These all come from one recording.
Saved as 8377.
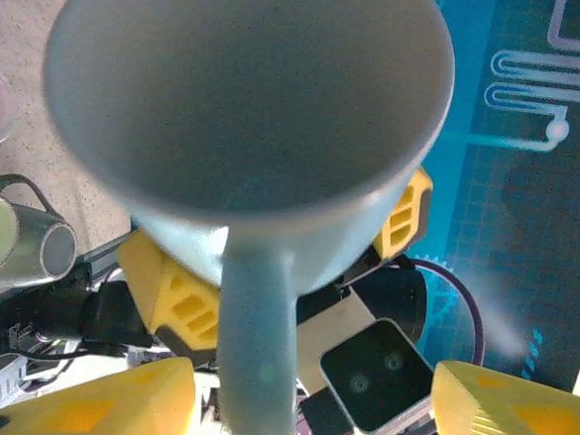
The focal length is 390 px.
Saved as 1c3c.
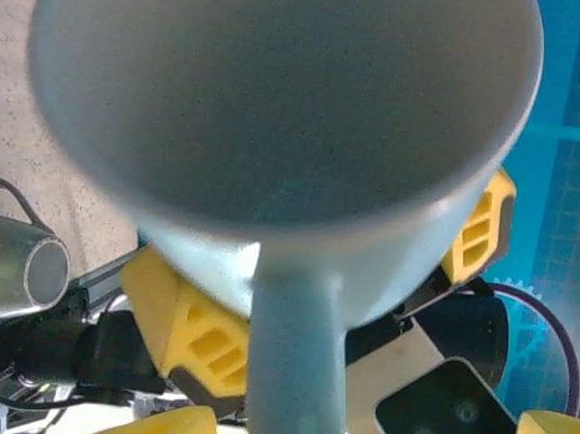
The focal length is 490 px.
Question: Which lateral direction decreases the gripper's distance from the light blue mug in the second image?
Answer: Left

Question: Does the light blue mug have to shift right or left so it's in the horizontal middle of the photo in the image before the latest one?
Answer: Right

